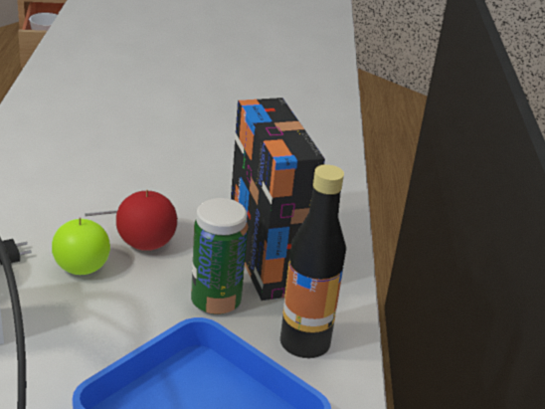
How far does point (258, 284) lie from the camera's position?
1107 millimetres

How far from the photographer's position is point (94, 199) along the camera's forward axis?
125.6 centimetres

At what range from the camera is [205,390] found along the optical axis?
963 millimetres

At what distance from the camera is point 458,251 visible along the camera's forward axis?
165.9 centimetres

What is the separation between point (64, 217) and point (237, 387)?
0.387m

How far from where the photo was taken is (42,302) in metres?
1.066

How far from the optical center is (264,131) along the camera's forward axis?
1.050 metres

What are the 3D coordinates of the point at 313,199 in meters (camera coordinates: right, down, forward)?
(0.043, -0.005, 0.932)

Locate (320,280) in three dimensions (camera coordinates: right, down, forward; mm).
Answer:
(52, 81, 961)

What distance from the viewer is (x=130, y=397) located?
0.946 m

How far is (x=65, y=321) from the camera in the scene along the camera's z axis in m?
1.040
